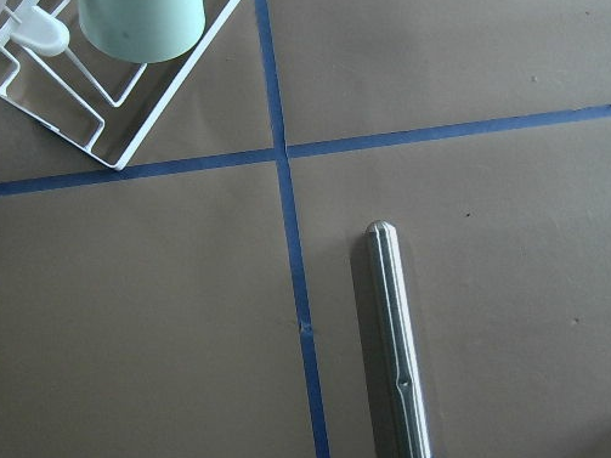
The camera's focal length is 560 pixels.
1. Distance, point 245,192 to point 253,287 in inches? Digits only.
2.8
2. how far away is point 202,341 from the camera in this shot
Give it in inches. Digits only.
16.5
3. Point 513,24 and point 485,208: distance in inches? Digits only.
5.9
4. Is distance camera to point 253,287 smaller than 10 inches? (Y/N)
N
5. Find the real distance, not the image one, between point 527,363 and point 202,341. Give it in inches. Digits only.
9.6
